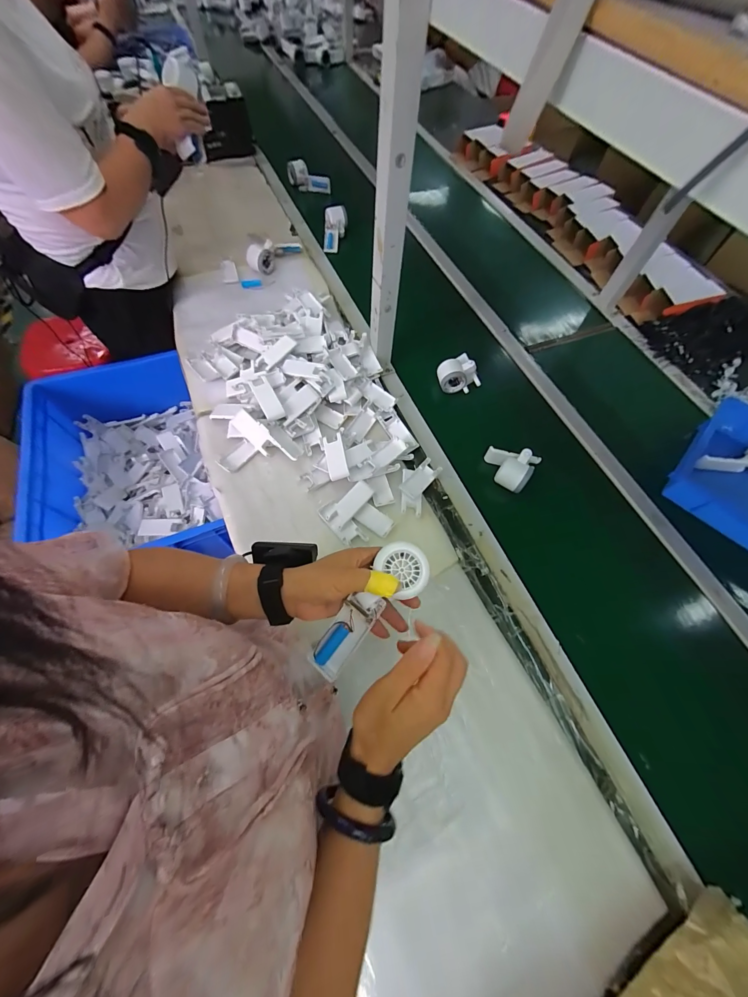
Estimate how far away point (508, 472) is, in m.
0.652
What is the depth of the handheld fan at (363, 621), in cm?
36.3
